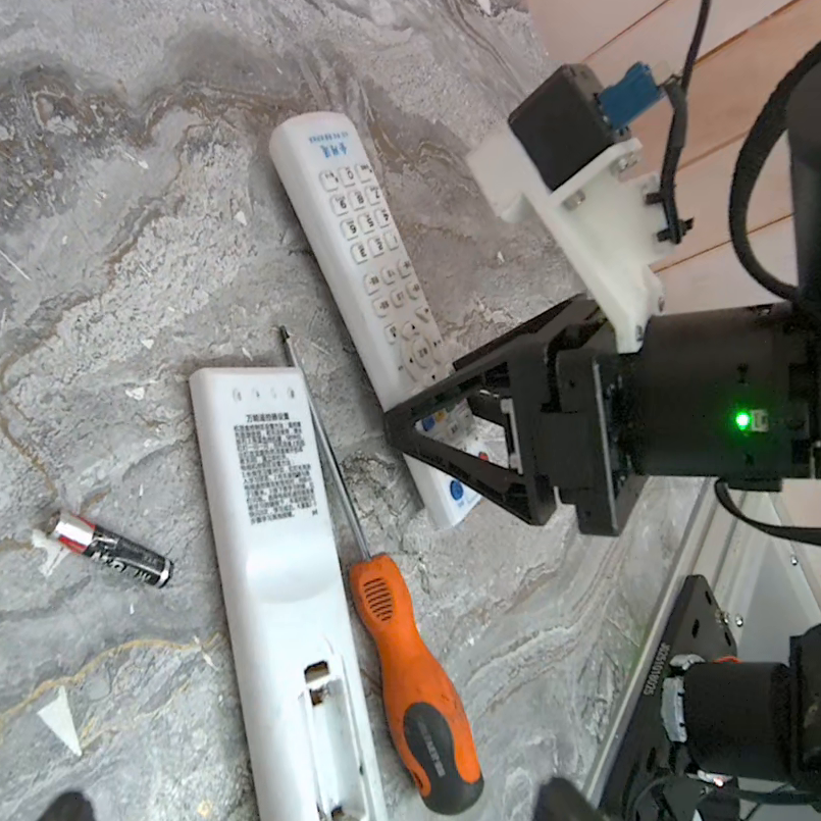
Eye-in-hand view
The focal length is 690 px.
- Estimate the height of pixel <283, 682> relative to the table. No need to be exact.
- 2 centimetres
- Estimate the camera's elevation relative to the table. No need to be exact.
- 22 centimetres
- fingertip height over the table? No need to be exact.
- 14 centimetres
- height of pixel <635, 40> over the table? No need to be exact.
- 4 centimetres
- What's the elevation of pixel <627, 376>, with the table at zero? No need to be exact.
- 11 centimetres
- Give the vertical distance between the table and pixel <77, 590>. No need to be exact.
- 0 centimetres
